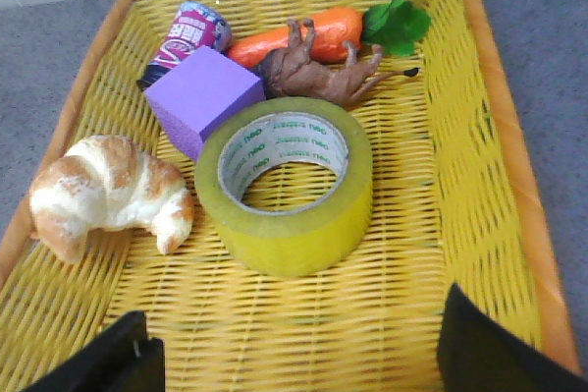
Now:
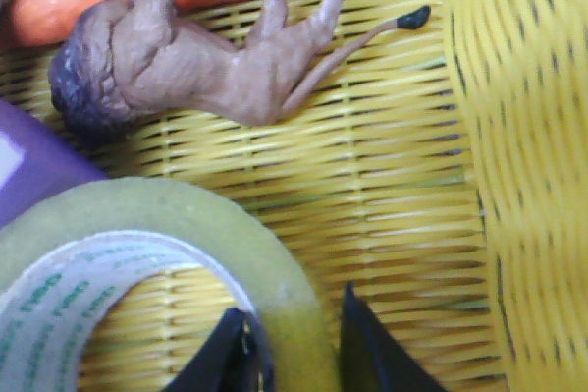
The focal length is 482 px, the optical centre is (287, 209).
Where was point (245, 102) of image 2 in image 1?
[334, 92]
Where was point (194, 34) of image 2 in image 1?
[318, 63]
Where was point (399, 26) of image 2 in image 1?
[404, 74]
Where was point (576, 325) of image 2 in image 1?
[460, 162]
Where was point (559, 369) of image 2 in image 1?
[454, 183]
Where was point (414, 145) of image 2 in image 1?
[407, 123]
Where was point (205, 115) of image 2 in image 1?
hidden
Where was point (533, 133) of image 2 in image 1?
[452, 103]
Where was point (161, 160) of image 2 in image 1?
hidden
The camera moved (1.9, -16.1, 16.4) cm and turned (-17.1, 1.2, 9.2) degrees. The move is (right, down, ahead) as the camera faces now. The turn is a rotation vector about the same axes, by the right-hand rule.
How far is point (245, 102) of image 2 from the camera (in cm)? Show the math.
Same point in image 1: (334, 92)
Lens distortion: small
Without the rotation = (334, 92) rotated by (17.1, -1.2, -9.2) degrees = (295, -83)
Parallax in y = -83 − 102 = -185 px
Pixels from centre = -83 − 209 = -292 px
Depth = (focal length × move down − pixels from centre × move ahead) / parallax = (482 × (-16.1) − (-292) × 16.4) / (-185) = (-7760.2 − (-4788.8)) / (-185) = -2971.4 / (-185) = 16.1 cm
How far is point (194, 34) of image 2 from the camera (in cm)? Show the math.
Same point in image 1: (318, 63)
Lens distortion: small
Without the rotation = (318, 63) rotated by (17.1, -1.2, -9.2) degrees = (272, -118)
Parallax in y = -118 − 34 = -152 px
Pixels from centre = -118 − 209 = -327 px
Depth = (focal length × move down − pixels from centre × move ahead) / parallax = (482 × (-16.1) − (-327) × 16.4) / (-152) = (-7760.2 − (-5362.8)) / (-152) = -2397.4 / (-152) = 15.8 cm
